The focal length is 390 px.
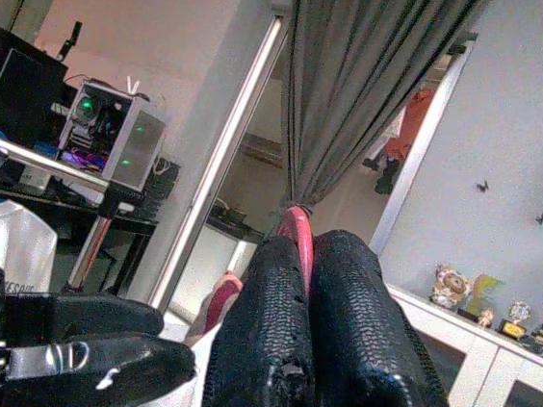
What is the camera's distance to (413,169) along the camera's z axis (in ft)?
5.287

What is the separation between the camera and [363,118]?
5.190 feet

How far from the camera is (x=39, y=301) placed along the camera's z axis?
173mm

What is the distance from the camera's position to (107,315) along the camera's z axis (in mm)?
185

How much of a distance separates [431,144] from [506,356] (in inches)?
34.22

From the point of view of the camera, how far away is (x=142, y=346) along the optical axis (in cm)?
13.4

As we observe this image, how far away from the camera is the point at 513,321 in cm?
127.8

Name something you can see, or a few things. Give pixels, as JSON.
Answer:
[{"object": "red wire", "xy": [297, 236]}]

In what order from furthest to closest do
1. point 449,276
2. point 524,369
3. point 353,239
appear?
point 449,276
point 524,369
point 353,239

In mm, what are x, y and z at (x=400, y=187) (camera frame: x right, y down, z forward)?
(537, -68, 1617)

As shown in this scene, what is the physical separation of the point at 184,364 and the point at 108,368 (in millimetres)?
27

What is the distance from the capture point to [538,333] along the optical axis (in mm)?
1262

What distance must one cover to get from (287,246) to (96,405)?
93 mm

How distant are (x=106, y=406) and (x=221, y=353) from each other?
0.284 ft

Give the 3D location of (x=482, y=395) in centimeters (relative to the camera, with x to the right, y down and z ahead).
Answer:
(58.0, 52.8, 104.6)

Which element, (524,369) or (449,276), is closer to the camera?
(524,369)

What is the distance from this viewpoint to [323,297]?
0.226 ft

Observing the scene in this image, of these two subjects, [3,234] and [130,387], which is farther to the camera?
[3,234]
